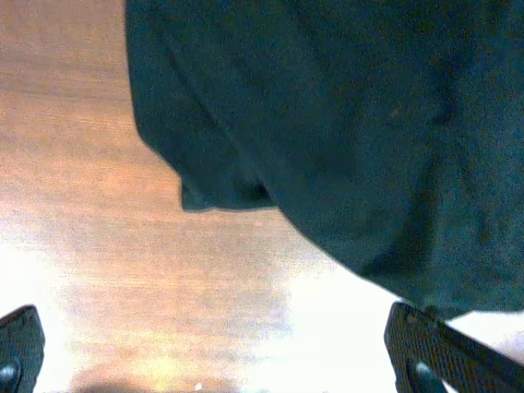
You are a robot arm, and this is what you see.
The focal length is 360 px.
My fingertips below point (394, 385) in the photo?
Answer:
No.
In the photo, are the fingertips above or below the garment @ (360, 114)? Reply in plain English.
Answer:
The fingertips appear below the garment @ (360, 114) in the photo.
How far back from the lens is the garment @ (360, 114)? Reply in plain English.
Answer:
34.9 cm.
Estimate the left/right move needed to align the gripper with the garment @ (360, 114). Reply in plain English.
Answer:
Looks like 14.2 cm to the right.
